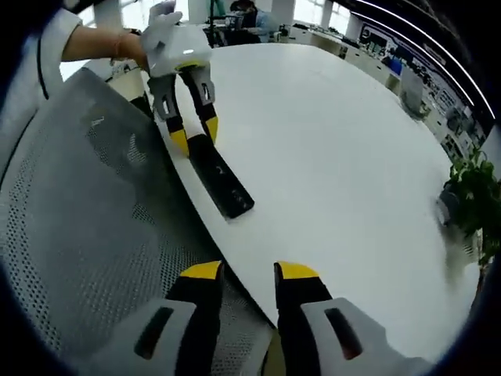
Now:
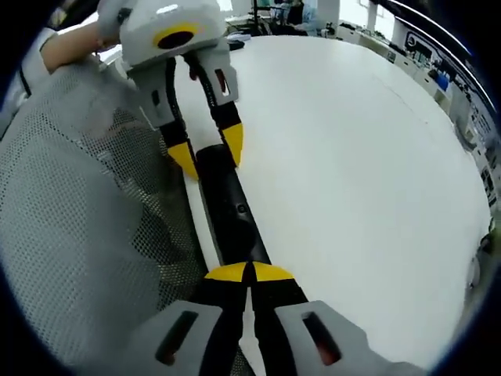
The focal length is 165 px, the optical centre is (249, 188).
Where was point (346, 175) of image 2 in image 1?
[290, 143]
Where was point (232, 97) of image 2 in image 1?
[211, 100]
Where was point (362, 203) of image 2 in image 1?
[305, 158]
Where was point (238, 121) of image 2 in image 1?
[214, 115]
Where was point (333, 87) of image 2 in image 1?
[279, 86]
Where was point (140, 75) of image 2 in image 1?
[152, 86]
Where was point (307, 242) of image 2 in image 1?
[270, 185]
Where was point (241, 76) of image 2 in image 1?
hidden
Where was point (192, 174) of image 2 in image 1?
[183, 151]
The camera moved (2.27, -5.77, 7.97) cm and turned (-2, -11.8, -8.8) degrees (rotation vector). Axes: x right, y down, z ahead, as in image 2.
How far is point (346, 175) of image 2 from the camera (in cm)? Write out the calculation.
Match in image 1: (290, 143)
Lens distortion: too large to triangulate
Depth by eye: about 17.7 cm
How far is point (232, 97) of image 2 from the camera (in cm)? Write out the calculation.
Match in image 1: (211, 100)
Lens distortion: too large to triangulate
Depth by eye: about 14.1 cm
